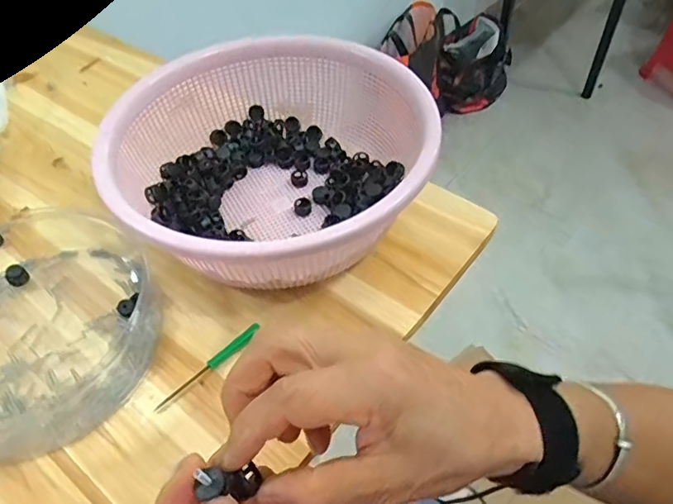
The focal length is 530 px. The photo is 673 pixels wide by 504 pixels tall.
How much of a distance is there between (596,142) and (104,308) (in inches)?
58.21

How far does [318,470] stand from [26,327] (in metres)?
0.328

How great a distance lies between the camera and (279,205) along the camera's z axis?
513 millimetres

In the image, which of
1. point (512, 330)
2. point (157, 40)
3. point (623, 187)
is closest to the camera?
point (512, 330)

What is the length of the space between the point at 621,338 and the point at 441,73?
3.279 feet

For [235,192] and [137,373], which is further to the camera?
[235,192]

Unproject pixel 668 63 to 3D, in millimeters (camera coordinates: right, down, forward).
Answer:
(1292, -735, 2047)

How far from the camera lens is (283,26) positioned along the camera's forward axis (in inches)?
72.92

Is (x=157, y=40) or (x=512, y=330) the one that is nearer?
(x=512, y=330)

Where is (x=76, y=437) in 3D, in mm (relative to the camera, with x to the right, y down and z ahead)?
(-188, 134, 380)

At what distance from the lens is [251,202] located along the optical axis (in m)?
0.518

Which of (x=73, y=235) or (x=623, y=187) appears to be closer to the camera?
(x=73, y=235)

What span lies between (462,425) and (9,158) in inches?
23.37

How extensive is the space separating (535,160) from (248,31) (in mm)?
1096

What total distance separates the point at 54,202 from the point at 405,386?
1.531 feet

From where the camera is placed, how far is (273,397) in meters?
0.216

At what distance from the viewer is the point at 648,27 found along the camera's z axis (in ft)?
6.549

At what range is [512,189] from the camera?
1687 millimetres

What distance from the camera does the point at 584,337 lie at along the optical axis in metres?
1.322

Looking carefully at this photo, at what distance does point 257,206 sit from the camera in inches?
20.23

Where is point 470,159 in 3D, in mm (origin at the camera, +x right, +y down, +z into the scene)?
(435, -301, 1701)

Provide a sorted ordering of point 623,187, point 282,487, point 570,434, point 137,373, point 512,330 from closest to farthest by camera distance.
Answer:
point 282,487
point 570,434
point 137,373
point 512,330
point 623,187

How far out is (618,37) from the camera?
195.4 centimetres
